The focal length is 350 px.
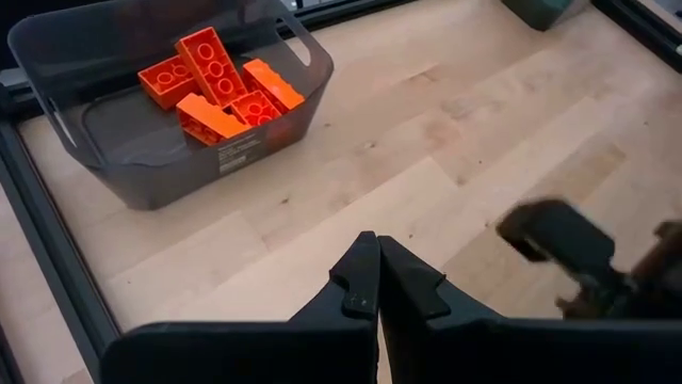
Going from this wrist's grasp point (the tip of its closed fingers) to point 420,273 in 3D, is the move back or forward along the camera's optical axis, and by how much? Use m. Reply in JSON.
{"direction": "back", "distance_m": 0.032}

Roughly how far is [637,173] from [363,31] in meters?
0.396

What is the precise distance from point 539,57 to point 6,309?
0.651 m

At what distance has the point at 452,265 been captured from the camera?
1.039 ft

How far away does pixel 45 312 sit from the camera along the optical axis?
0.756 ft

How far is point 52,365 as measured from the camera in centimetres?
21.8

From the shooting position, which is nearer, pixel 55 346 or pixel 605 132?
pixel 55 346

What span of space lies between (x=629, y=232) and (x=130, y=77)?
21.59 inches

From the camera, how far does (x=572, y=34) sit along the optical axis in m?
0.562

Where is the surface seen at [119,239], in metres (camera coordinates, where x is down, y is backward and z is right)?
(0.034, -0.264, -0.173)

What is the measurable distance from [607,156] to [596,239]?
348 mm

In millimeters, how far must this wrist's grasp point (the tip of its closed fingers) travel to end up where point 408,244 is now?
215

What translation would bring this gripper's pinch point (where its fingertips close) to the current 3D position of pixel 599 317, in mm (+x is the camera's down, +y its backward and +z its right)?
(46, -73, 126)

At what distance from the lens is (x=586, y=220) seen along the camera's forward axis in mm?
174

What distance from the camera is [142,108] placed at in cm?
32.0

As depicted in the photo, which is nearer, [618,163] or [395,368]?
[395,368]

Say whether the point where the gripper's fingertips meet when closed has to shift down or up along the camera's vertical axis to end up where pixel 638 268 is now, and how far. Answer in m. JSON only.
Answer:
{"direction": "down", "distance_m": 0.021}

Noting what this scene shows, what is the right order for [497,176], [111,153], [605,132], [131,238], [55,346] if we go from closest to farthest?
[55,346] → [131,238] → [111,153] → [497,176] → [605,132]

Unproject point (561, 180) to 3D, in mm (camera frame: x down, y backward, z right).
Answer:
(-17, -400, 253)

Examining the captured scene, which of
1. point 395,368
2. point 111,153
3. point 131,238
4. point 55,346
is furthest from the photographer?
point 111,153

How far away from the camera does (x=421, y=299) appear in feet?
0.216

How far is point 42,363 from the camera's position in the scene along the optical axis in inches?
8.57

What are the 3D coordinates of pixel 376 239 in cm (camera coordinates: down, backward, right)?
(1.3, -10.2, 1.0)

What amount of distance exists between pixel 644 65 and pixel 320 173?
1.991 feet

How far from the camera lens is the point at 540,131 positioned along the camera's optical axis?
43.1cm

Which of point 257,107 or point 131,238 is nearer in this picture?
point 131,238

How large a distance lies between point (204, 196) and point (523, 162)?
347 mm
